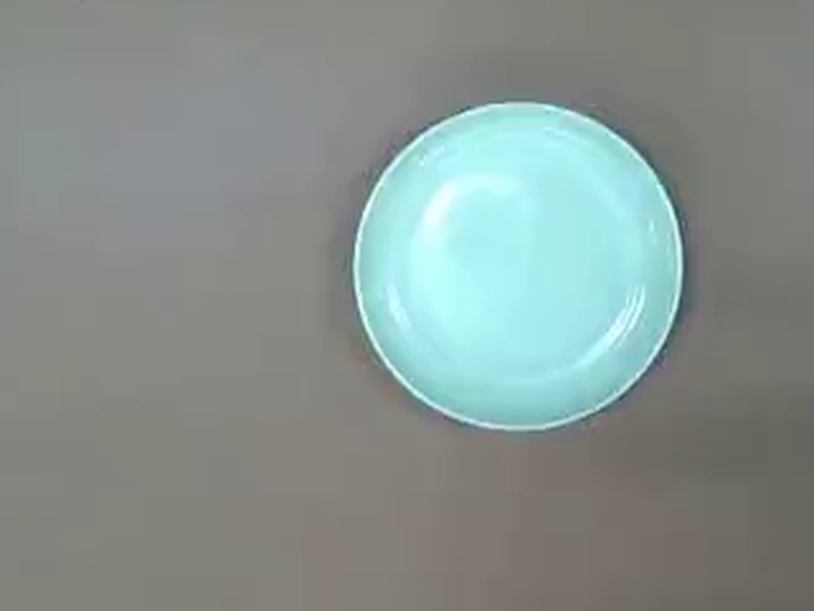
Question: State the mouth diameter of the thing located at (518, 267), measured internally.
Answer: Approximately 18.4cm.

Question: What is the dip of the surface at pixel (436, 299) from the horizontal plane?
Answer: Approximately 2°.

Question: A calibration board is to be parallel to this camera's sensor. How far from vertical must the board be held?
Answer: Approximately 83°.

